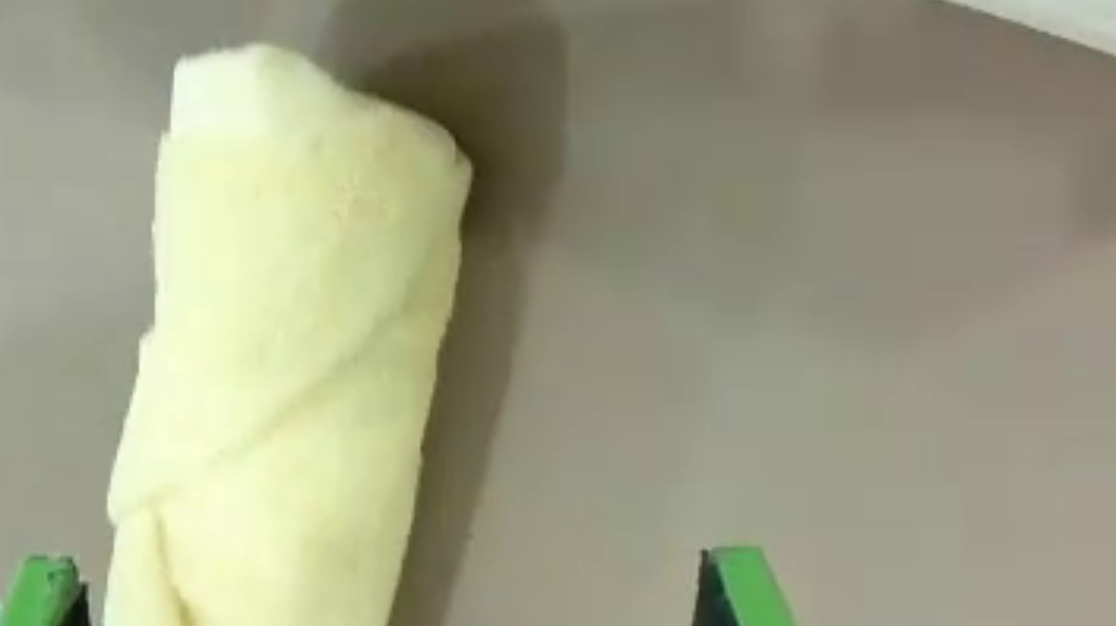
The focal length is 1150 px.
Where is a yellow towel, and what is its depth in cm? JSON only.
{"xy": [305, 194], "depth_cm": 25.3}
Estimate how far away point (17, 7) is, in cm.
39.8
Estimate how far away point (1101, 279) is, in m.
0.223
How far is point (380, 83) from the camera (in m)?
0.318
